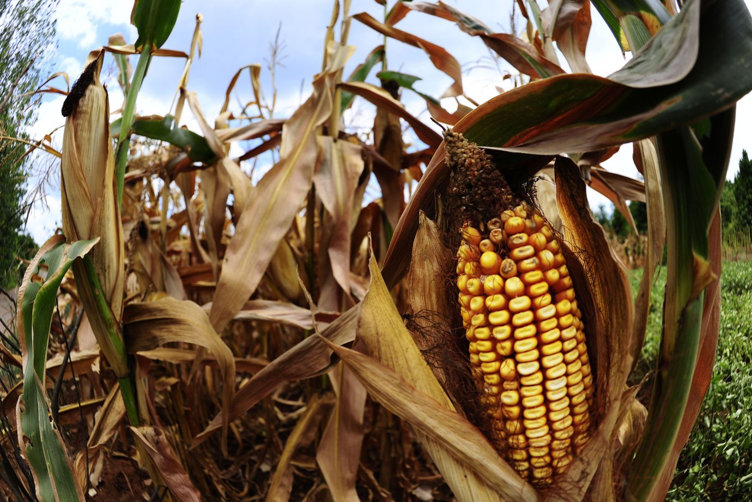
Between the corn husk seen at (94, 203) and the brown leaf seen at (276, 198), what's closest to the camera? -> The corn husk is nearer the lens.
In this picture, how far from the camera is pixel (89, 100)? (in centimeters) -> Approximately 53.7 centimeters.
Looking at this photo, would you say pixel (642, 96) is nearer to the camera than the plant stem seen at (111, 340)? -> Yes
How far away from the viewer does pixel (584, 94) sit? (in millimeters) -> 394 millimeters, roughly.
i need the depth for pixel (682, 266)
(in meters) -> Roughly 0.419 meters from the viewpoint.
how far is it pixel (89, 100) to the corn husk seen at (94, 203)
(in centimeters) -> It's about 8.4 centimeters.
